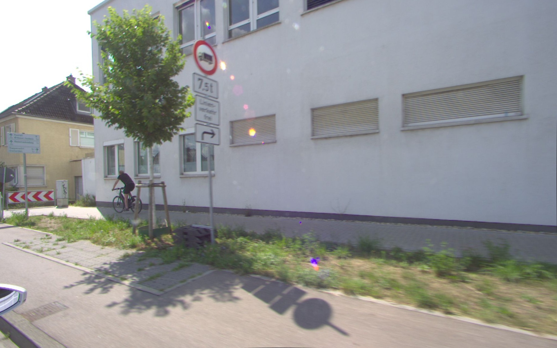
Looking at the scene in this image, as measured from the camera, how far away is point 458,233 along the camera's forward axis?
6.19m

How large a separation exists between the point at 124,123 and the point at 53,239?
133 inches

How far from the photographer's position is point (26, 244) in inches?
248

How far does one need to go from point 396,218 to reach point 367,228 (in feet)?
2.86

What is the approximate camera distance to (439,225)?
6838 millimetres

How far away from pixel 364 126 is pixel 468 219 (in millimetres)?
3339

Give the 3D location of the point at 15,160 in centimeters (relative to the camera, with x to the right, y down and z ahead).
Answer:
(-1892, -133, 2046)

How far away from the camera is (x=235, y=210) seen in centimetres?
1024

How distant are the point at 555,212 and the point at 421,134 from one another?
2.98m

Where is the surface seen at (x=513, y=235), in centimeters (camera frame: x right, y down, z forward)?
(481, 111, 585)

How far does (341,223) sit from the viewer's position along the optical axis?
7.81 m

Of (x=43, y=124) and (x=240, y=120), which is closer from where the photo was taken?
(x=240, y=120)

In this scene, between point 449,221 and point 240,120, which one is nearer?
point 449,221

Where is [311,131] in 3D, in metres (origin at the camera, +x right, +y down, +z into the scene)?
(0.99, -1.39, 8.61)

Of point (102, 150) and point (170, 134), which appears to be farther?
point (102, 150)

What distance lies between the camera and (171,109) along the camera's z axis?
646 cm

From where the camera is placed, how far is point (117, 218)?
1034cm

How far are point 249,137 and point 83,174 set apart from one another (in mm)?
17813

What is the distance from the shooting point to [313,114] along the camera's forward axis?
8.67m

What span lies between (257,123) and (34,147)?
9.49 m

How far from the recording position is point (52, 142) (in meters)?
21.4

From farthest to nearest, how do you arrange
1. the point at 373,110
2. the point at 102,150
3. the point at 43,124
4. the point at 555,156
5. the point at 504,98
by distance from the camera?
the point at 43,124
the point at 102,150
the point at 373,110
the point at 504,98
the point at 555,156

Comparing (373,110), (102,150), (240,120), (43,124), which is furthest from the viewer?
(43,124)
